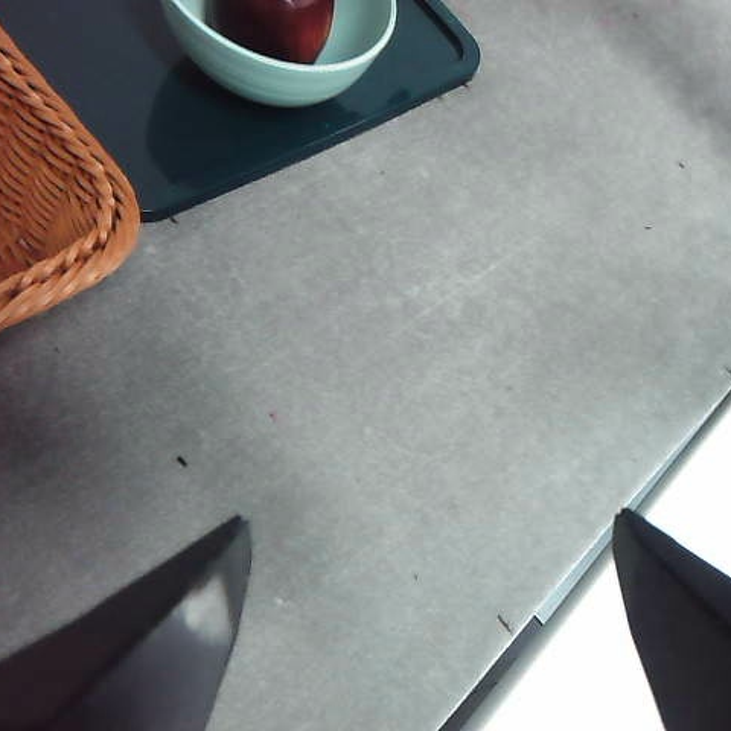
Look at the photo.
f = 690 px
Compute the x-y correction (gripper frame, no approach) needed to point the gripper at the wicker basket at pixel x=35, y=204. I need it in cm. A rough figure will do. left: 17 cm, up: 3 cm
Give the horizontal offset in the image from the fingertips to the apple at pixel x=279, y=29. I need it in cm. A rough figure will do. left: 8 cm
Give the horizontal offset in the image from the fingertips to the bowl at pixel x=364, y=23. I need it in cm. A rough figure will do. left: 4 cm
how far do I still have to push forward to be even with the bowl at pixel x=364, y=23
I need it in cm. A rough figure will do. about 32 cm
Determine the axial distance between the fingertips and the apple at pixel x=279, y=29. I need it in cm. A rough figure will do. about 28 cm
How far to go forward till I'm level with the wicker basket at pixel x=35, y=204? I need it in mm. about 188 mm
